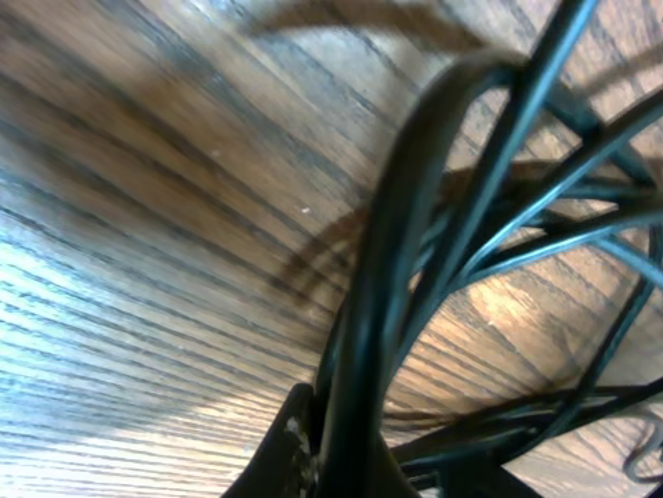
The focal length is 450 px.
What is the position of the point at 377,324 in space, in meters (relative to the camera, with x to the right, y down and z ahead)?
(0.007, 0.012, 0.073)

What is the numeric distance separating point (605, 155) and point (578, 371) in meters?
0.107

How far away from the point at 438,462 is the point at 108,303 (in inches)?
5.14

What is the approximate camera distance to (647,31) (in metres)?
0.078

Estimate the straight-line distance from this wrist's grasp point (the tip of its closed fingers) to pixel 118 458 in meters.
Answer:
0.056

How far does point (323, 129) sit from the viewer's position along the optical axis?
70 millimetres

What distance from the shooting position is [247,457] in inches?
5.03

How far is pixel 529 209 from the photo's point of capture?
89mm

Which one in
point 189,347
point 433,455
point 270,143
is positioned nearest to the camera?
point 270,143

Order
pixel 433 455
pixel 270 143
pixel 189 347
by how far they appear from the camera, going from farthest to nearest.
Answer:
pixel 433 455
pixel 189 347
pixel 270 143

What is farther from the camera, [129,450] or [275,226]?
[129,450]

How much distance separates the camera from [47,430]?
9.5 cm

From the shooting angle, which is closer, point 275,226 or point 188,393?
point 275,226

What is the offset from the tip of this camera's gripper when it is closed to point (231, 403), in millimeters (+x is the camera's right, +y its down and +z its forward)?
(-24, 4, 14)

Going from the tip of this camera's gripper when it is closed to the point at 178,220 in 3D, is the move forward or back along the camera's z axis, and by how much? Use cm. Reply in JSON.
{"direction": "back", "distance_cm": 2.3}

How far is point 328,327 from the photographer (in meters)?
0.102

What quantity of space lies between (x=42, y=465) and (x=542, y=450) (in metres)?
0.203

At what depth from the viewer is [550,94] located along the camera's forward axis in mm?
77

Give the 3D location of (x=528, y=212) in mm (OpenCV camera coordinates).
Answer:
(39, -7, 89)

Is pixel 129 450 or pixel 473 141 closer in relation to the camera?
pixel 473 141

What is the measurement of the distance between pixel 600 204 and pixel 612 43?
38 mm

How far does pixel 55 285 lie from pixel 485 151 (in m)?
0.077

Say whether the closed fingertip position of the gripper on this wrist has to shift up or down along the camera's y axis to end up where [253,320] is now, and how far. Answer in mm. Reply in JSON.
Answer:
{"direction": "up", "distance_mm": 19}

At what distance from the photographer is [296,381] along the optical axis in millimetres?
111

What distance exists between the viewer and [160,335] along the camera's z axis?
0.087 meters

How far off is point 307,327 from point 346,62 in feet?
0.186

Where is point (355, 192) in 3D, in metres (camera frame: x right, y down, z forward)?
(0.004, -0.010, 0.080)
